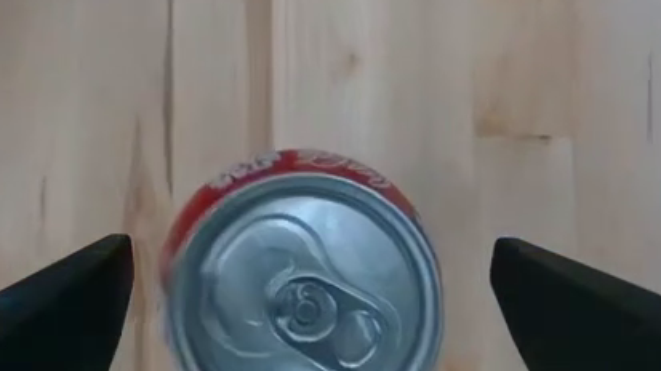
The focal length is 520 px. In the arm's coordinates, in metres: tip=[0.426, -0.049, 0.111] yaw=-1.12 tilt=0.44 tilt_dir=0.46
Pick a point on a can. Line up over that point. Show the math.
Can: pixel (300, 274)
Spot straight below the gripper: (315, 259)
Gap right in the image ≈ -0.004 m
Gap up in the image ≈ -0.001 m
Image right, in the arm's axes = (cos(yaw), sin(yaw)) = (cos(-1.12), sin(-1.12)) = (0.436, -0.900)
Image up, in the arm's axes = (-sin(yaw), cos(yaw)) = (0.900, 0.436)
Move = gap right * image right + gap up * image up = -0.004 * (0.436, -0.900) + (-0.001) * (0.900, 0.436) = (-0.003, 0.003) m
New position = tip + move = (0.426, -0.049) + (-0.003, 0.003) = (0.423, -0.046) m
Length of the move = sqrt((-0.003)^2 + 0.003^2) = 0.004 m
Lined up before moving (within 0.02 m)? 0.004 < 0.02, so yes
